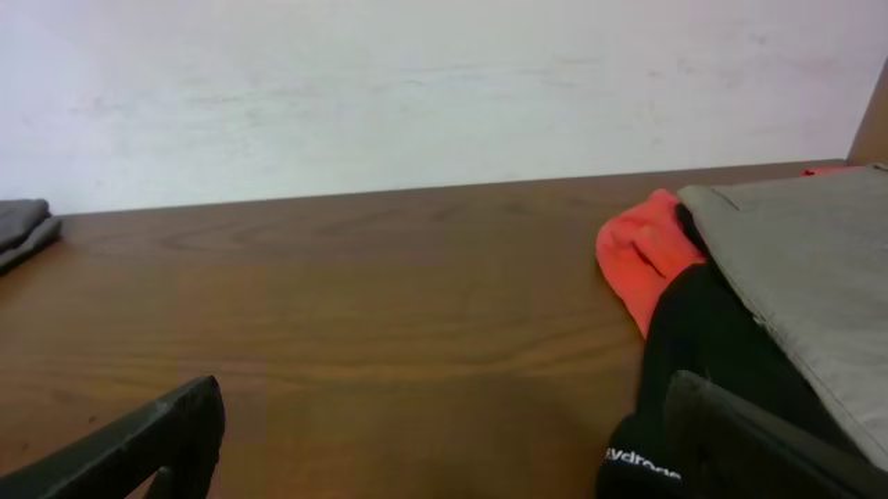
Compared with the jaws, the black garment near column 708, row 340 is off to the right.
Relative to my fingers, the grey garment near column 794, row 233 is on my right.
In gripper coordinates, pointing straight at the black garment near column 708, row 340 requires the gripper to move down.
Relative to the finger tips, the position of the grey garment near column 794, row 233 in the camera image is higher.
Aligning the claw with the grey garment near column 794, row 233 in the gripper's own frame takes 32 cm to the right and 8 cm down.
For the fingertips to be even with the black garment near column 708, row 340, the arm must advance 20 cm.
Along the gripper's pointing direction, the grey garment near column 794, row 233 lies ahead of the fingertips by 30 cm.
